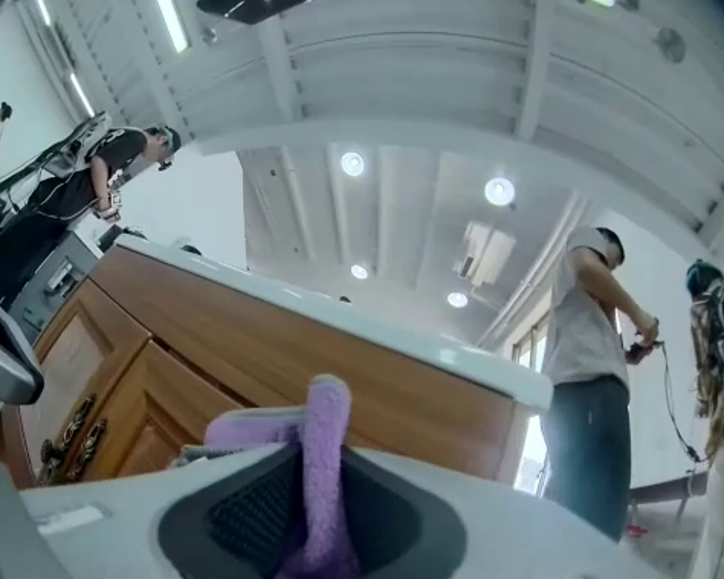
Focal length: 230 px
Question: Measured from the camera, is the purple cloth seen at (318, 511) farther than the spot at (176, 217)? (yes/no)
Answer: no

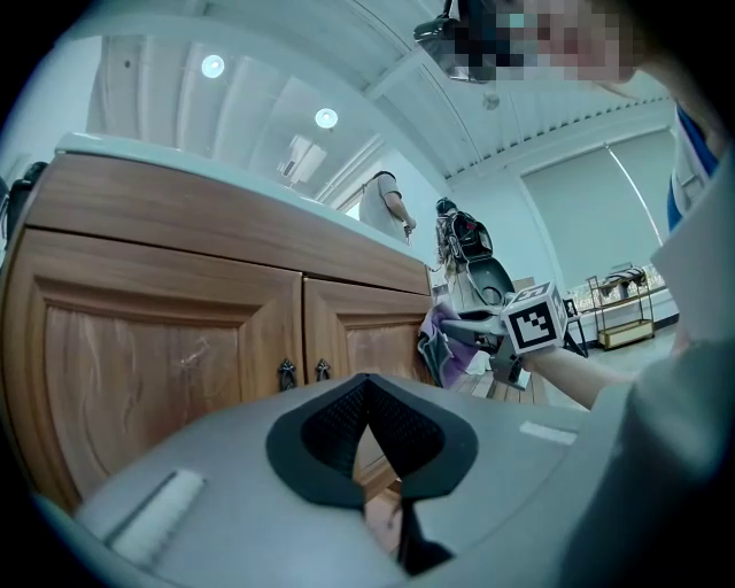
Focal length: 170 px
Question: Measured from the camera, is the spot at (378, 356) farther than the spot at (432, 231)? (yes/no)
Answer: no

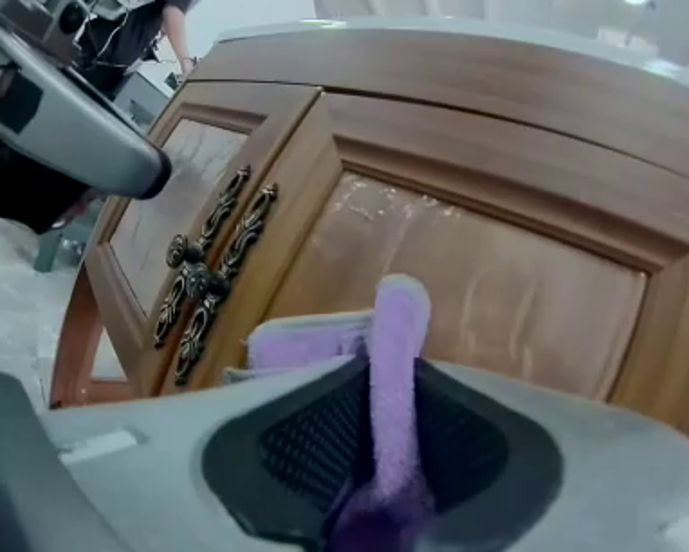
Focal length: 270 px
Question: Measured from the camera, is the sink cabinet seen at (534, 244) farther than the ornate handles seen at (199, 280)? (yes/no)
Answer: no

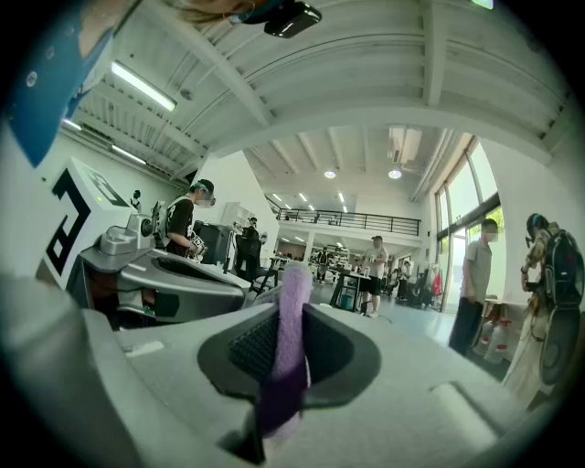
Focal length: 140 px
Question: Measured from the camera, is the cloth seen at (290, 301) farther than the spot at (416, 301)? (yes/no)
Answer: no

